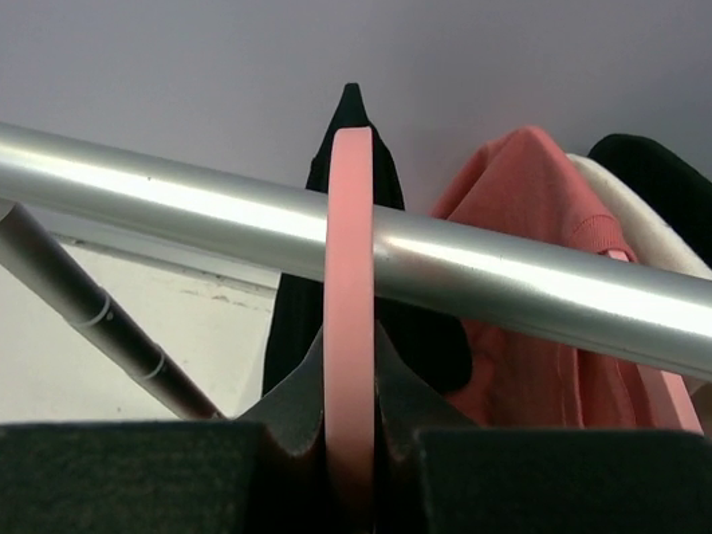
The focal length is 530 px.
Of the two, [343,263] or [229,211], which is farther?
[229,211]

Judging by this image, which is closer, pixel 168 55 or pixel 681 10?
pixel 681 10

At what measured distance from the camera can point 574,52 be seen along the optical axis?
287 millimetres

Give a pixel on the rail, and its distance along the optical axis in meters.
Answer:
(191, 200), 0.126 meters

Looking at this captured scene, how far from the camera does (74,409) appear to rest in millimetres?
560

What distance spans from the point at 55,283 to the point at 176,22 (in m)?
0.231

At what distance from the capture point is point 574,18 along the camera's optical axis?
27.1 cm

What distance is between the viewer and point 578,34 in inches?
10.90

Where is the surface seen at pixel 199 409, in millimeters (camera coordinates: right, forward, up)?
(-109, 368, -99)

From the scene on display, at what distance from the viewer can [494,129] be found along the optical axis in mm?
351

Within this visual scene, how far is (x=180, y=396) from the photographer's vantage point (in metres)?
0.342

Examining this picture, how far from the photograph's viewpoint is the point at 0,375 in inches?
23.02

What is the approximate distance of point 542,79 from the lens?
0.308m

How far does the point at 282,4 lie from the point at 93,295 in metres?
0.208

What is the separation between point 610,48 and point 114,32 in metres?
0.340

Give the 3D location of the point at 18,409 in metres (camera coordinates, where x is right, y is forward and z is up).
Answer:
(-0.361, 0.563, -0.153)

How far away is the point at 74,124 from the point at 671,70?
500mm

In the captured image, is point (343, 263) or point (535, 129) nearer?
point (343, 263)
